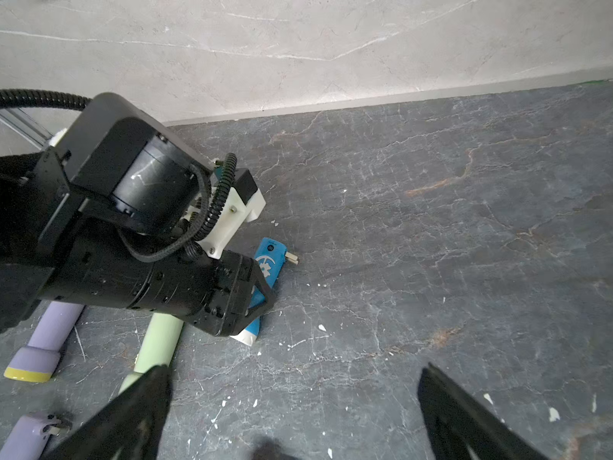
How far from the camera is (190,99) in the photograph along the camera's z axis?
19.91 inches

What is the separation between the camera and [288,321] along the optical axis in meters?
0.301

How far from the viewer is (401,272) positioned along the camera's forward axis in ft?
0.987

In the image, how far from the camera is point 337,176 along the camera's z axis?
1.242 ft

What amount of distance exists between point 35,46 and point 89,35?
126 mm

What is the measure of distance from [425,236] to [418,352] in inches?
4.84

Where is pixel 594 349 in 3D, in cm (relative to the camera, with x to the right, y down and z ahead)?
(25.7, 10.0, 24.0)

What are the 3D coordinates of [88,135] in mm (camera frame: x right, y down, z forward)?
(-98, -40, 112)

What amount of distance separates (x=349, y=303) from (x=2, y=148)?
851 mm

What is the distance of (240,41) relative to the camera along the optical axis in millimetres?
404

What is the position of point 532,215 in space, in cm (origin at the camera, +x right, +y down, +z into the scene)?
(25.6, -1.5, 30.1)

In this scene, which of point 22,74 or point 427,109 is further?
point 22,74

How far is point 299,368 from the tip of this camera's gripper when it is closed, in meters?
0.203

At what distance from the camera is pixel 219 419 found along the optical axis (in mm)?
271

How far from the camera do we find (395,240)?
319mm

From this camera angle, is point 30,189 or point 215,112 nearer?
point 30,189

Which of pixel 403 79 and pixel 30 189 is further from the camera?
pixel 403 79

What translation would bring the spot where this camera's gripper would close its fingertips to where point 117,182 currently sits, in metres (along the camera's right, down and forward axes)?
(-0.089, -0.072, 0.027)

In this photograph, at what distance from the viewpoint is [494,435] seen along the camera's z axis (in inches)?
2.39

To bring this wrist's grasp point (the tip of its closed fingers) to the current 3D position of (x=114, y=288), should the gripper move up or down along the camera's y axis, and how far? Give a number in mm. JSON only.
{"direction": "up", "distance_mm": 19}

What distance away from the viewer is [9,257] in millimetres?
106

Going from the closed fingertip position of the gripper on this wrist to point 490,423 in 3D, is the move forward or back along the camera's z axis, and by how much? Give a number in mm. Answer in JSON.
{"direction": "back", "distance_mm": 31}

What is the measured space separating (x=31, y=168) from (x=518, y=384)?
0.384 meters

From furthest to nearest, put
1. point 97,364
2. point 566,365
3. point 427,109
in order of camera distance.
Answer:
point 427,109 → point 97,364 → point 566,365

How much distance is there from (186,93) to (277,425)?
535mm

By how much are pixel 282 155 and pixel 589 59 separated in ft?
1.475

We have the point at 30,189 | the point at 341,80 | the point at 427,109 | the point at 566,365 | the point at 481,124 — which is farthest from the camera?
the point at 341,80
